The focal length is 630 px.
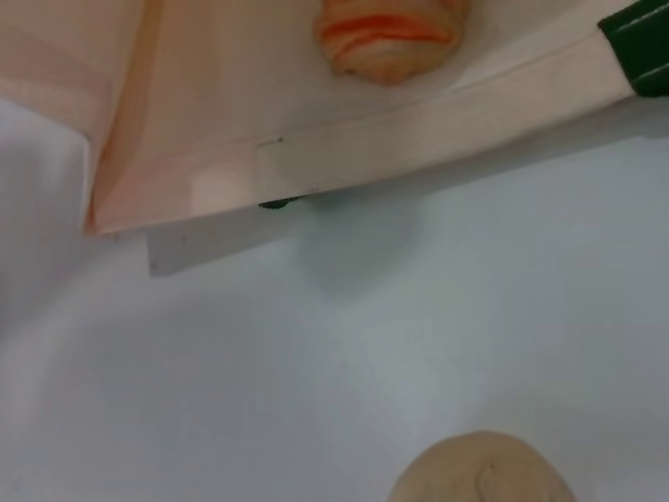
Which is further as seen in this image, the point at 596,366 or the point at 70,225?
the point at 70,225

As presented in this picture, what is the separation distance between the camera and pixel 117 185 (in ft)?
0.946

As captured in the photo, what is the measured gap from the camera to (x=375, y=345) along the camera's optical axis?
0.247m

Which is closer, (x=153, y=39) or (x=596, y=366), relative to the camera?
(x=596, y=366)

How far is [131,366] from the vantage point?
0.906 feet

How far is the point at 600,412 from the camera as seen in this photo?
216 mm

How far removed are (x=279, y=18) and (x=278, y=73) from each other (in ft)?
0.094

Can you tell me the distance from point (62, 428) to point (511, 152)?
22.3 centimetres

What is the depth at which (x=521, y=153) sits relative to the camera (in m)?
0.254

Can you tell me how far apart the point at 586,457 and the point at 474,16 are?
0.566 feet

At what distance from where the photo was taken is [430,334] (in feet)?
0.793

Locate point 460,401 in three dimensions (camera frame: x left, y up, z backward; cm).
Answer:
(-4.3, -5.4, -23.1)

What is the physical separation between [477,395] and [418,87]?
12.4 cm

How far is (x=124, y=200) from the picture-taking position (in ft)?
0.932

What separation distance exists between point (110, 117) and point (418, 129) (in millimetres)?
130

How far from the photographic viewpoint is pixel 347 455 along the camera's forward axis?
0.775 ft

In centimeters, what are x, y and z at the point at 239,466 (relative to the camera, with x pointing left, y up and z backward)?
(3.9, -8.3, -24.7)

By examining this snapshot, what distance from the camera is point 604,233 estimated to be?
23.5 centimetres

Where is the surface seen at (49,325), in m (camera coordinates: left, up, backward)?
(0.135, -0.034, -0.296)

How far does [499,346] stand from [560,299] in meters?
0.028
